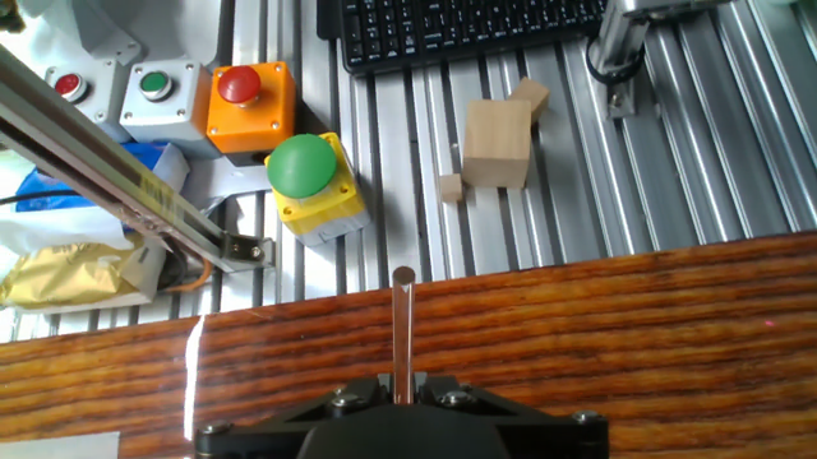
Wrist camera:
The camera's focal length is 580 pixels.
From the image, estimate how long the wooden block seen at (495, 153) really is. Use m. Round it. 0.08 meters
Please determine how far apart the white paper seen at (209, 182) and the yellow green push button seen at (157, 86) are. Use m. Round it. 0.10 meters
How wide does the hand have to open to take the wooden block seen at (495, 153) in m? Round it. 0.05 meters
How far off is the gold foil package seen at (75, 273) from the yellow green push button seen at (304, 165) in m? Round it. 0.22 meters
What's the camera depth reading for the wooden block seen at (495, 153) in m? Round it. 0.49 meters
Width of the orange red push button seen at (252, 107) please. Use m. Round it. 0.08 meters
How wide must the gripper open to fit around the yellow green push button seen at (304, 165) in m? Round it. 0.06 meters
